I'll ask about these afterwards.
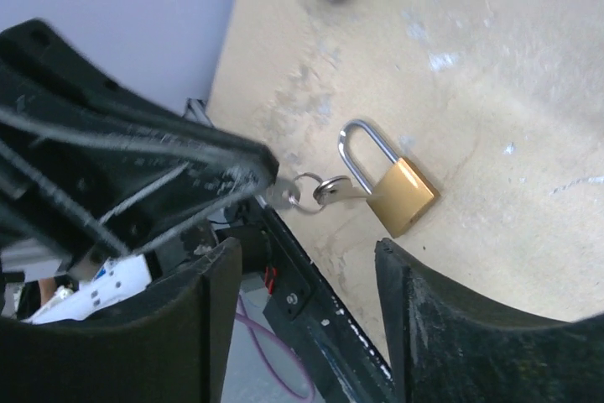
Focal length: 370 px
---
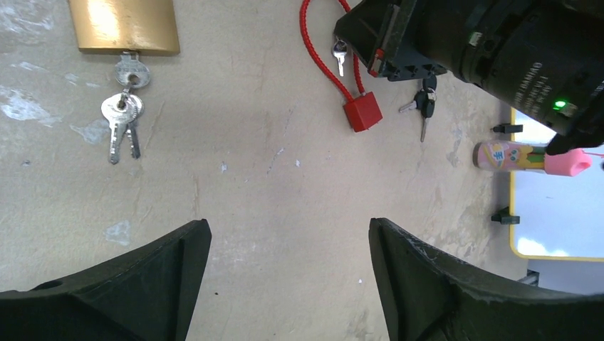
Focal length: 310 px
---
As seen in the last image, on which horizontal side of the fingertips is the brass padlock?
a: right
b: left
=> b
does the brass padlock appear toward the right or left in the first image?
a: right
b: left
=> a
